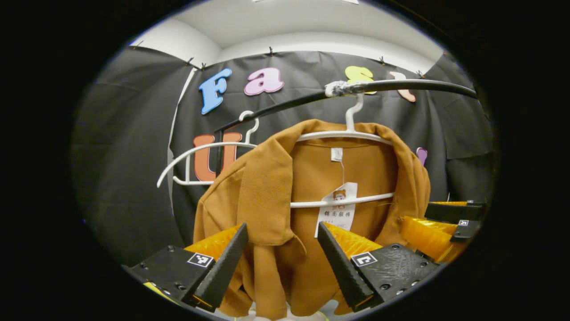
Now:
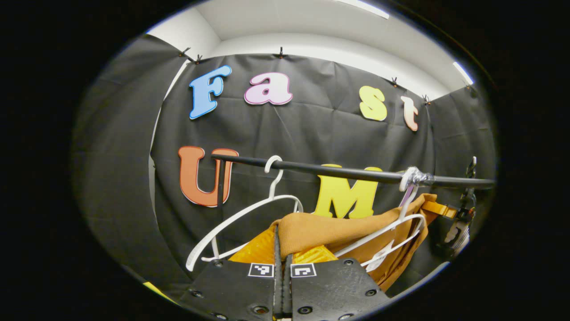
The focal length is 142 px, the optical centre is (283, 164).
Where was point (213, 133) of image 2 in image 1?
[221, 123]
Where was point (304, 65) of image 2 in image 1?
[292, 58]
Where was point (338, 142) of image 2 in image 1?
[331, 116]
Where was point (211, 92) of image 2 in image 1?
[217, 90]
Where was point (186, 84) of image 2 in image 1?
[196, 87]
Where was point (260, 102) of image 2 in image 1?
[257, 92]
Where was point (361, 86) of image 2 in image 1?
[346, 67]
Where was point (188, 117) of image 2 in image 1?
[200, 113]
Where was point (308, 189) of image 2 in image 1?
hidden
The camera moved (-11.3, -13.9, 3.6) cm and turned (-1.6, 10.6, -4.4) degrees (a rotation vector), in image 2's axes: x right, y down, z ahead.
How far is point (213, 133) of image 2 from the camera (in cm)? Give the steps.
In image 1: (221, 123)
Lens distortion: too large to triangulate
Depth ≈ 53.8 cm
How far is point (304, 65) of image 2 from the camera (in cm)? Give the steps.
In image 1: (292, 58)
Lens distortion: too large to triangulate
Depth ≈ 55.7 cm
